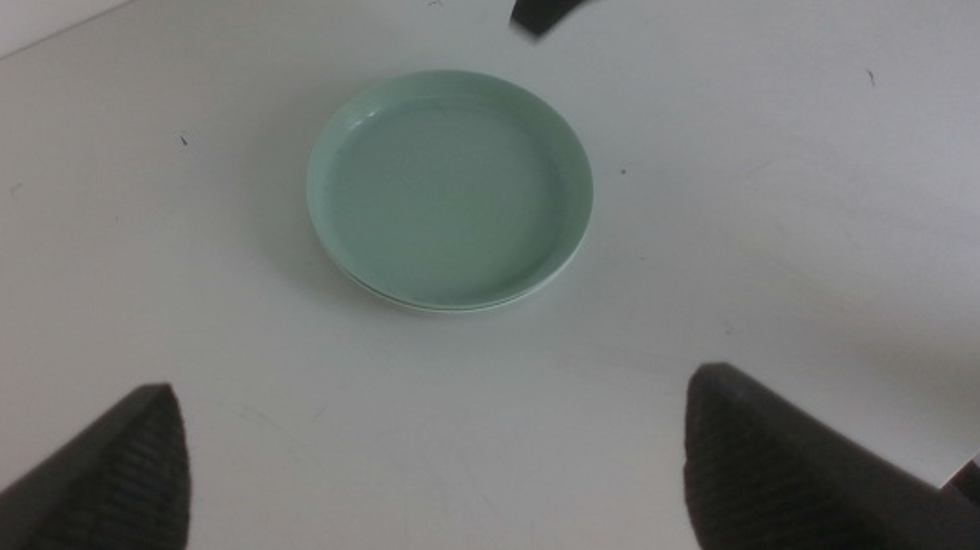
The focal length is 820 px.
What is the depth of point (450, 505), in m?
0.45
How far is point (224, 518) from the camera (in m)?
0.45
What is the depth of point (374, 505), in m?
0.45
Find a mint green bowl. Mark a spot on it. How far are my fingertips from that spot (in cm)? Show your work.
Where the fingertips would meet: pixel (450, 424), depth ≈ 11.9 cm
Mint green bowl: pixel (449, 178), depth ≈ 55.8 cm
Forward = object depth − fingertip depth = 55.8 − 11.9 = 43.9 cm
Right of the fingertips ≈ 1.3 cm
Down from the fingertips ≈ -6.2 cm
Straight-line distance = √(forward² + right² + down²) = √(43.9² + 1.3² + (-6.2)²) = 44.4 cm
